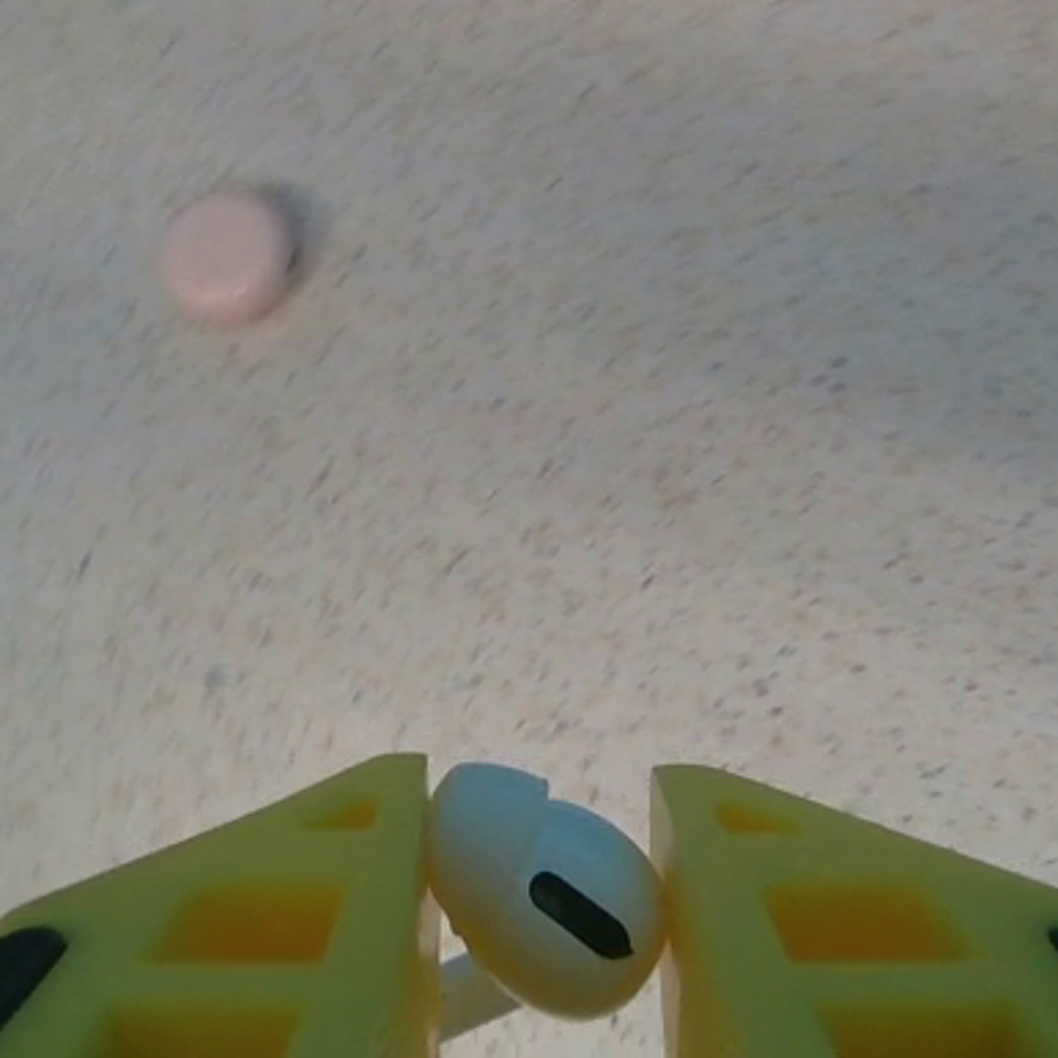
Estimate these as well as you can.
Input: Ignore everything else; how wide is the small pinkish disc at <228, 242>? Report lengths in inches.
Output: 1.8 inches.
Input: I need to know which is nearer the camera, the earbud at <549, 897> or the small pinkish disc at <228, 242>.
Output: The earbud.
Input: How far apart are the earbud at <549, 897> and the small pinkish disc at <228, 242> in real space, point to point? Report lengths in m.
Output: 0.325 metres.
